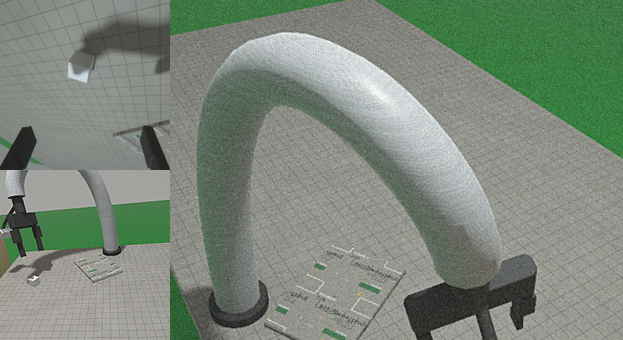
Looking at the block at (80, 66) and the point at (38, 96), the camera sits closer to the block at (80, 66).
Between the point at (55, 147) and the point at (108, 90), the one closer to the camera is the point at (108, 90).
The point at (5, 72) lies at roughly 31.7 cm from the camera.
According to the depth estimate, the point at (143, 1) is 14.9 cm from the camera.
